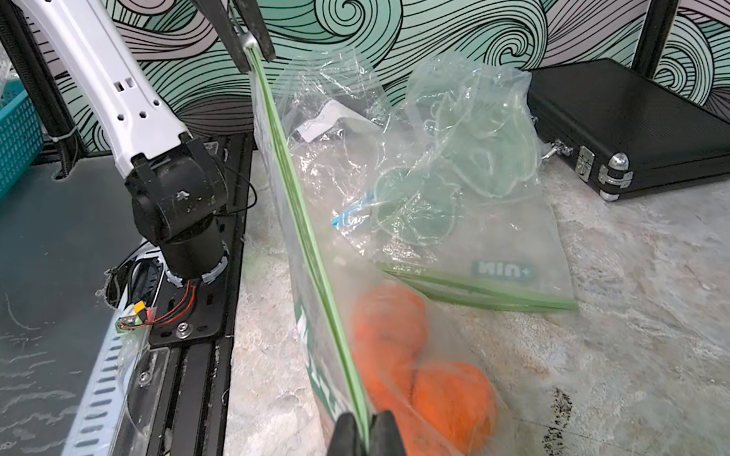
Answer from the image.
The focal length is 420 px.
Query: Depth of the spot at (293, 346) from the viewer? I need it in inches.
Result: approx. 16.8 inches
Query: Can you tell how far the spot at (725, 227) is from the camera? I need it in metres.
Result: approx. 0.535 metres
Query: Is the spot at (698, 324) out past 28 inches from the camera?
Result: no
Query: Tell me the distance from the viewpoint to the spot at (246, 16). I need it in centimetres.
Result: approx. 20.5 centimetres
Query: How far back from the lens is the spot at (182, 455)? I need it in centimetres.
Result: approx. 35.5 centimetres
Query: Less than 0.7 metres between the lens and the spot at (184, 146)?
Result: yes
